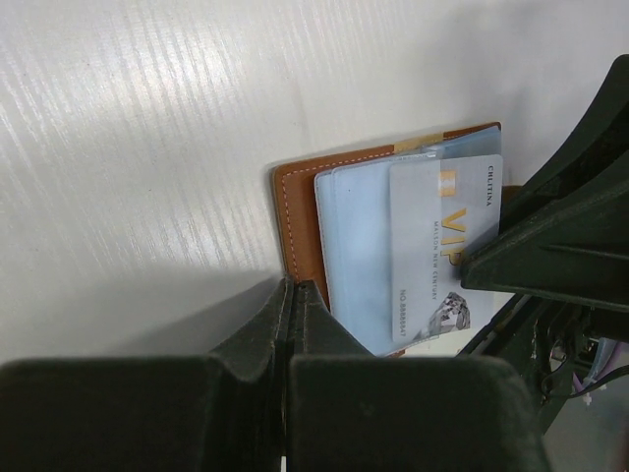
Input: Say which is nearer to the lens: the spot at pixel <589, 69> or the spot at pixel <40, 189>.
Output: spot at pixel <40, 189>
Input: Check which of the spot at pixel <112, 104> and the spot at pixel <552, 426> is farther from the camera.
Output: spot at pixel <552, 426>
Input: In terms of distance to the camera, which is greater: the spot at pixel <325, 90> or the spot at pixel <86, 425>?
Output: spot at pixel <325, 90>
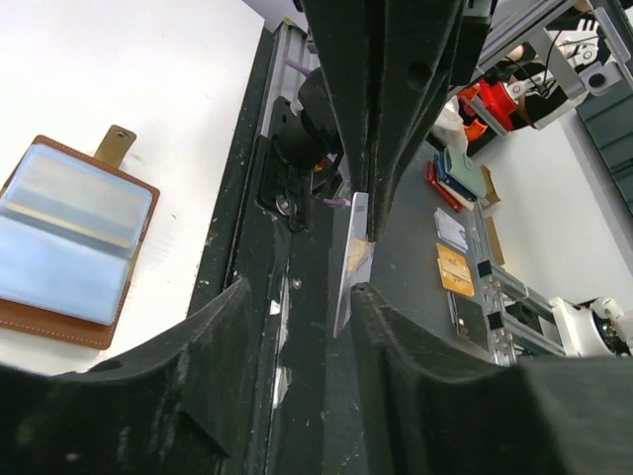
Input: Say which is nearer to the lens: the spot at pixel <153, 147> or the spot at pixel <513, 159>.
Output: spot at pixel <153, 147>
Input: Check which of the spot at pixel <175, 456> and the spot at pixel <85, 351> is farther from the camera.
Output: spot at pixel <85, 351>
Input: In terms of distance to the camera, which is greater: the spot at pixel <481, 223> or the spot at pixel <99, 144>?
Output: spot at pixel <481, 223>
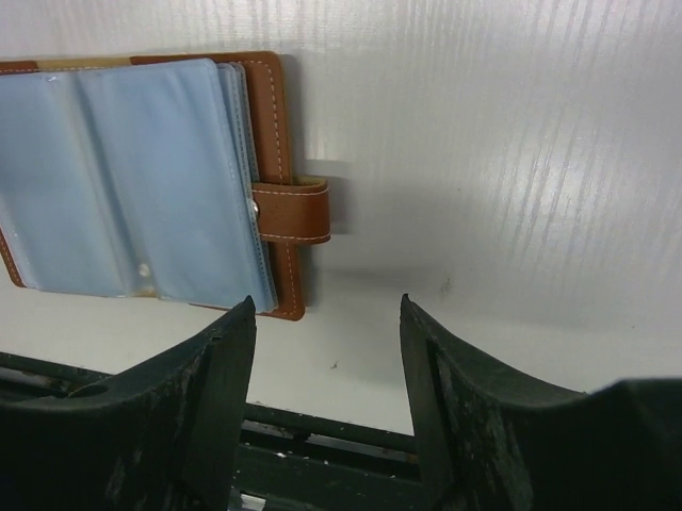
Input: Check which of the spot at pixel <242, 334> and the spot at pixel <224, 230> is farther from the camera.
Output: spot at pixel <224, 230>
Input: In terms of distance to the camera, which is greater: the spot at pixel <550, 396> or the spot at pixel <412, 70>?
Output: spot at pixel <412, 70>
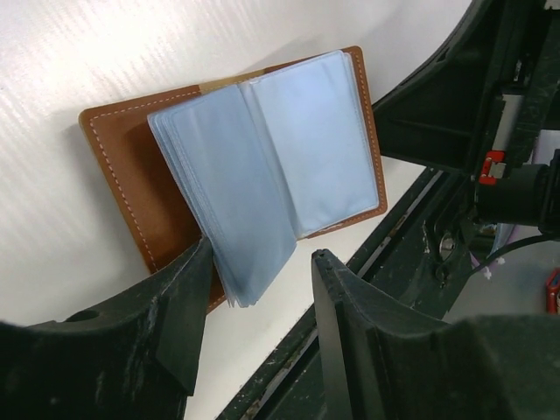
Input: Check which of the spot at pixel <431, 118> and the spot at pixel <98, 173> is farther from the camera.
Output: spot at pixel <431, 118>
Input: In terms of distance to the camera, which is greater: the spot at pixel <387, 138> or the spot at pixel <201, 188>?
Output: spot at pixel <387, 138>
